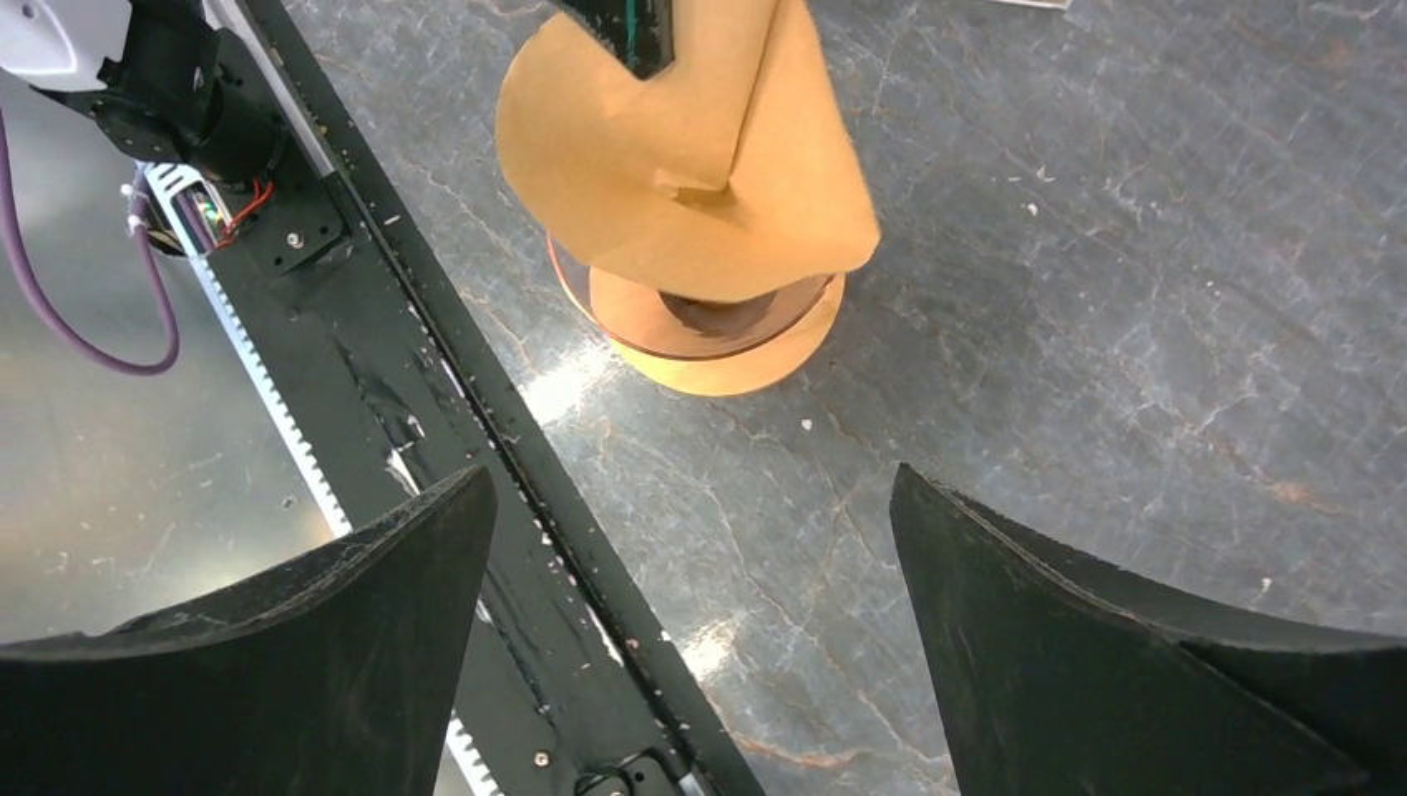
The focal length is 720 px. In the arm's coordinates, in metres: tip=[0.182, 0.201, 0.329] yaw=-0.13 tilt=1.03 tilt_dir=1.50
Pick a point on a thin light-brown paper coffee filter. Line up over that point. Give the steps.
Thin light-brown paper coffee filter: pixel (686, 174)
Where the gripper would land: (753, 497)
Error right in the picture ≈ -0.011 m
Error up in the picture ≈ 0.106 m
Picture right, in the arm's axes = (cos(yaw), sin(yaw)) = (cos(-0.13), sin(-0.13)) = (0.992, -0.130)
Picture up, in the arm's axes = (-sin(yaw), cos(yaw)) = (0.130, 0.992)
Move = error right × picture right + error up × picture up = -0.011 × (0.992, -0.130) + 0.106 × (0.130, 0.992) = (0.003, 0.107) m
New position = tip + move = (0.182, 0.201) + (0.003, 0.107) = (0.185, 0.308) m
Length of the move = √(0.003² + 0.107²) = 0.107 m
Lined up before moving (within 0.02 m)? 0.107 ≥ 0.02, so no
